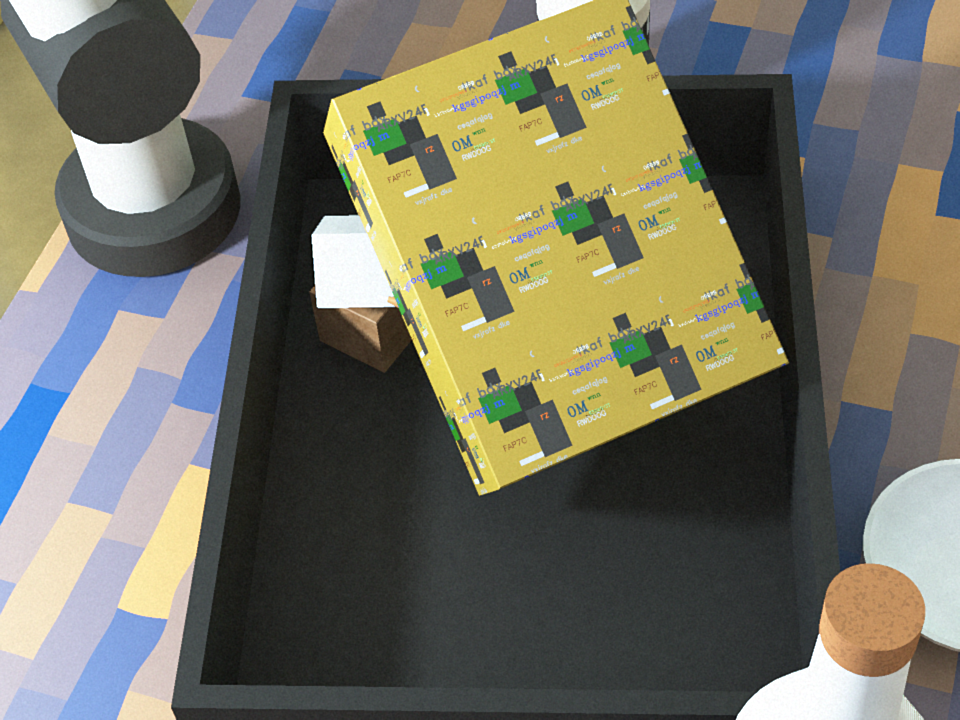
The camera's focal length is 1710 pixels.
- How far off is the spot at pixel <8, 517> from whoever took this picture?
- About 91.6 cm from the camera.
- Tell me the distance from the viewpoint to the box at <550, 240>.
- 82.2 cm from the camera.
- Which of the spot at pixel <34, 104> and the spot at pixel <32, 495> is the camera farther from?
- The spot at pixel <34, 104>, it's more distant.
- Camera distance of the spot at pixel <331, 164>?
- The camera is 104.0 cm from the spot at pixel <331, 164>.
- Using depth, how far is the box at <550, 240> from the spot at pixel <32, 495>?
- It comes to 32.2 cm.
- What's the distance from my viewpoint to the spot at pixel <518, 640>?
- 85.1 cm or so.
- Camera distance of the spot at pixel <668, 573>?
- 86.9 cm, roughly.
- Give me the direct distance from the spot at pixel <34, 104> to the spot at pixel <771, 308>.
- I get 130.0 cm.
